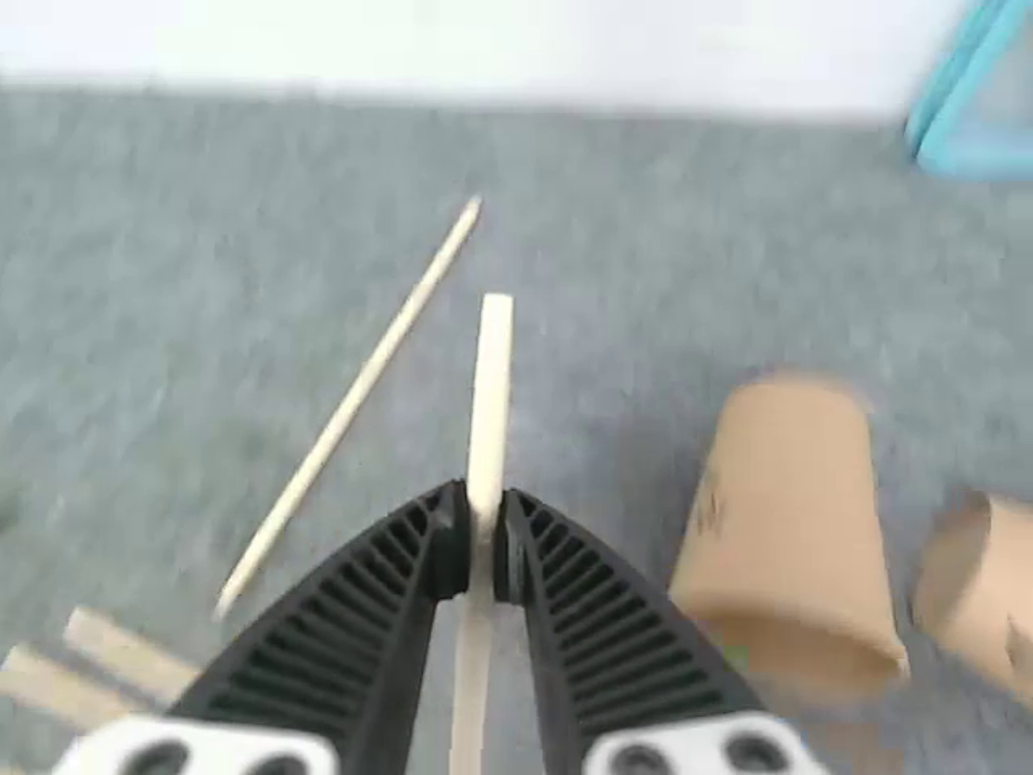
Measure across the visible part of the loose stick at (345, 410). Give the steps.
Actual size ≈ 21.6 cm
Edge pixels: (216, 616), (480, 197)
Size in the image = √((480 − 216)² + (616 − 197)²) = 495 px
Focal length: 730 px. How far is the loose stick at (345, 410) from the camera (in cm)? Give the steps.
Depth = focal length × actual size ÷ size in the image = 730 × 21.6 ÷ 495 = 31.9 cm
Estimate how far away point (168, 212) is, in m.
0.330
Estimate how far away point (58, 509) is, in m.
0.263
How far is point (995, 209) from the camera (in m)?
0.392
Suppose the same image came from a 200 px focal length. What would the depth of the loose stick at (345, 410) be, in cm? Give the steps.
Depth = focal length × actual size ÷ size in the image = 200 × 21.6 ÷ 495 = 8.7 cm
